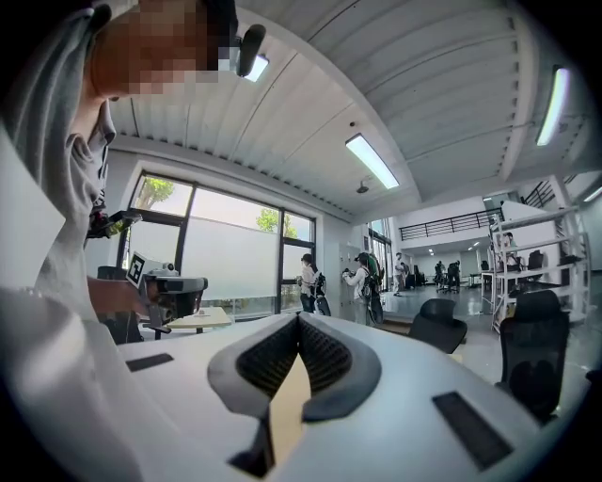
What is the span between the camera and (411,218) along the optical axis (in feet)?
13.342

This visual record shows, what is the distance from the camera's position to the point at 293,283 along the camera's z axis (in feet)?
9.412

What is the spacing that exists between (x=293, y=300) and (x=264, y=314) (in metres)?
0.675

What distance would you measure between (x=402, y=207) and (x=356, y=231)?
148.1 cm

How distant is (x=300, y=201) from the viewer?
2803 mm

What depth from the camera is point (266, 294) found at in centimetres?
252.5

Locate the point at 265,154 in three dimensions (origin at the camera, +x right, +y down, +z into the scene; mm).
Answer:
(-492, -1303, 1846)

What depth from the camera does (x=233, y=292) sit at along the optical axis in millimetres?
2191

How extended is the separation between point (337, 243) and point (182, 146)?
3120mm

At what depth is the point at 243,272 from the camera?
2321 millimetres

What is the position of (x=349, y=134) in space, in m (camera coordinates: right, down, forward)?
(0.607, -1.344, 1.431)

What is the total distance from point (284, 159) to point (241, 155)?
0.653m

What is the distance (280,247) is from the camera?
275.1 centimetres

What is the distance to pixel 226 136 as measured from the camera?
57.32 inches

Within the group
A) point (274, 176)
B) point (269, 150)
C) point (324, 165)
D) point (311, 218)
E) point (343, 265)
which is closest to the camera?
point (269, 150)

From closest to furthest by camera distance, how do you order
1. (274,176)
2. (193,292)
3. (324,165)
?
(193,292) < (324,165) < (274,176)

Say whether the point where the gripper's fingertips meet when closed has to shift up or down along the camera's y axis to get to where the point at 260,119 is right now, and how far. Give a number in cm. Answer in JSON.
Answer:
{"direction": "up", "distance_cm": 146.7}

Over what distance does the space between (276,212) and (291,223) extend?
426 mm

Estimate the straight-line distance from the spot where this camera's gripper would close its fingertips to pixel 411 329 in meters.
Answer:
1.373

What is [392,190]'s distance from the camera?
8.161 feet

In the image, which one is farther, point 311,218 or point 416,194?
point 311,218

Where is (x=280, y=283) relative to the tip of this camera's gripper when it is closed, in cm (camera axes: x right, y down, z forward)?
(-35.1, 69.8, 254.2)

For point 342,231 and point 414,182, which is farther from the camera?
point 342,231

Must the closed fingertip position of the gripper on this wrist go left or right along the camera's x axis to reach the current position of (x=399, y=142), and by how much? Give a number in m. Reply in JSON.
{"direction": "right", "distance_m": 1.317}

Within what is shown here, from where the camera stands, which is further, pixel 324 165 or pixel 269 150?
pixel 324 165

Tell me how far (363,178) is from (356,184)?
0.746 ft

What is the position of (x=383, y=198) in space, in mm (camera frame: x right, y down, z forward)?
(1851, -1024, 2808)
